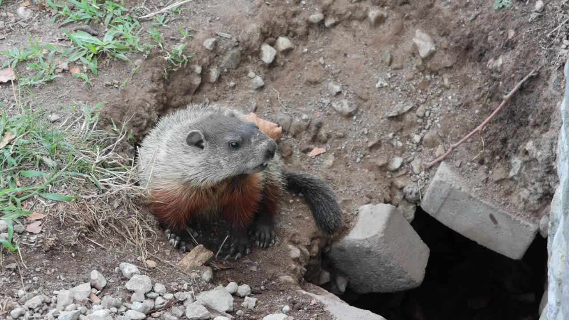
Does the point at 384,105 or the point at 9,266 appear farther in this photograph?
the point at 384,105

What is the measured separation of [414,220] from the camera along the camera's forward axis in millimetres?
5742

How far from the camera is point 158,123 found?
4.81m

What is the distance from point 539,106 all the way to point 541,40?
0.54 metres

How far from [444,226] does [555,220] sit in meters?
2.53

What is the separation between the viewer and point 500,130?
482 cm

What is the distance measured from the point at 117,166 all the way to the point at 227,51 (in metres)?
1.61

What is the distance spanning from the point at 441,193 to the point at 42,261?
10.7 feet

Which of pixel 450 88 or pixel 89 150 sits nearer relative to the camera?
pixel 89 150

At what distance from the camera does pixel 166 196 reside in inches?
170

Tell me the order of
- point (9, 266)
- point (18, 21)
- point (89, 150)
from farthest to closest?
point (18, 21)
point (89, 150)
point (9, 266)

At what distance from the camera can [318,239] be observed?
475cm

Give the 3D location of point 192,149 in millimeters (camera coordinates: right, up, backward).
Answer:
(-726, 83, -4301)

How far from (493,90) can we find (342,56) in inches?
58.3

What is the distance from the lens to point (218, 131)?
4223 millimetres

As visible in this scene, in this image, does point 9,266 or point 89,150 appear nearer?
point 9,266

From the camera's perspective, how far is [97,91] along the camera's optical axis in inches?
182

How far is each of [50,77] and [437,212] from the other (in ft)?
11.7

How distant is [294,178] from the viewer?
4.91 metres

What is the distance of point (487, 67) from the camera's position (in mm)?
4891

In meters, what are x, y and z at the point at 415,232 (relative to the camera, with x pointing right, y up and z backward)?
(1.17, -0.65, -4.86)

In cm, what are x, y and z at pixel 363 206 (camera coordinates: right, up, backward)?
(72, -42, -491)

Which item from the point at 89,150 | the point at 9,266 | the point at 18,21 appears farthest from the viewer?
the point at 18,21
